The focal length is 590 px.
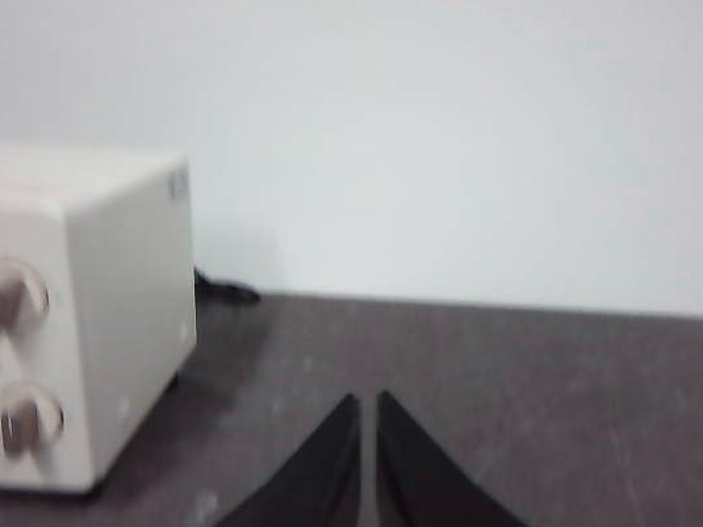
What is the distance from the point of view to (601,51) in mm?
660

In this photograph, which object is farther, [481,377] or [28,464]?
[481,377]

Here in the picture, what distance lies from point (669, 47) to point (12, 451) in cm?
71.9

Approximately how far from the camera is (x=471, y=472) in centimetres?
43.8

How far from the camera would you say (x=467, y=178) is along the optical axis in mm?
711

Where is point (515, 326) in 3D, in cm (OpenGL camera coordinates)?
(19.7, -7.6, -70.7)

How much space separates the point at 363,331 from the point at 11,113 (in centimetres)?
47.4

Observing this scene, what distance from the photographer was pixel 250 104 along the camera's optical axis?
2.257 ft

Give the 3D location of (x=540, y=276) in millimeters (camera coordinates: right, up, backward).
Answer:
(242, -17, -752)

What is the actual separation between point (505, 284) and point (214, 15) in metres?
0.469

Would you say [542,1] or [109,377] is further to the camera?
[542,1]

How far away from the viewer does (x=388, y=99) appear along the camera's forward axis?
683 millimetres

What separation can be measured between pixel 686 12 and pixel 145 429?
0.689 m

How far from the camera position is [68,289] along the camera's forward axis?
0.315 m

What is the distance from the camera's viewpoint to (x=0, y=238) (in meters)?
0.307

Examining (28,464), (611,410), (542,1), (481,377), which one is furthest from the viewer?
(542,1)

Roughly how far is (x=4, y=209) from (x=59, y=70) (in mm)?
448

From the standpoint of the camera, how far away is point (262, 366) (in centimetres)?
57.7

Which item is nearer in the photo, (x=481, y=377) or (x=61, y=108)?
(x=481, y=377)

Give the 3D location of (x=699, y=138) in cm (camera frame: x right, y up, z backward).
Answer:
(40.7, 14.6, -68.9)

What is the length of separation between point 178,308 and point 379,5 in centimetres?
39.8

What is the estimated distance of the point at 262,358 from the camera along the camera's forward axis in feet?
1.942

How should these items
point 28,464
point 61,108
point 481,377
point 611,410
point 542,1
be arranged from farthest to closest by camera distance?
point 61,108
point 542,1
point 481,377
point 611,410
point 28,464
